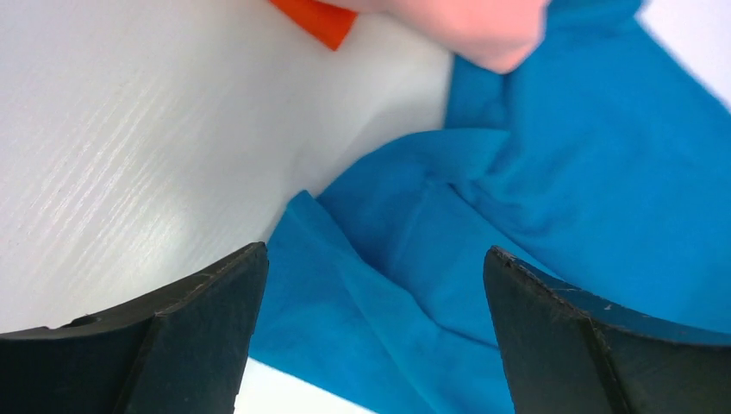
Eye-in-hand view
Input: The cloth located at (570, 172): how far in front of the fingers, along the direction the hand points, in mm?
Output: 98
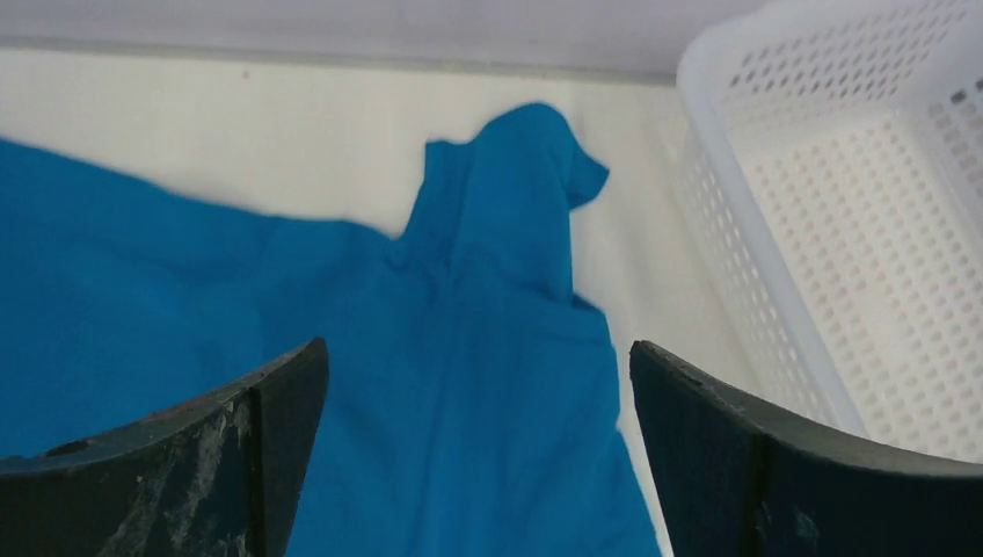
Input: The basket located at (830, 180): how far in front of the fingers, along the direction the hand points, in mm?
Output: 192
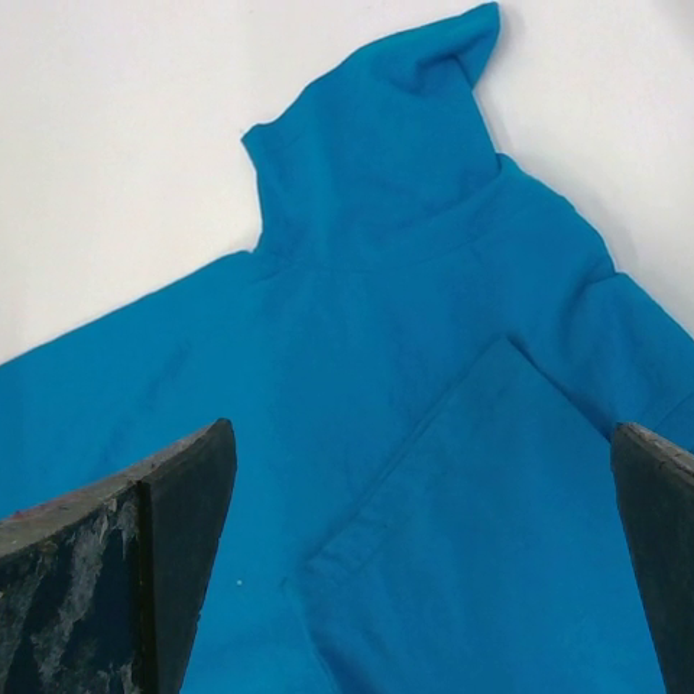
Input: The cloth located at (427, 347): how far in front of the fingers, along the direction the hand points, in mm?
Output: 120
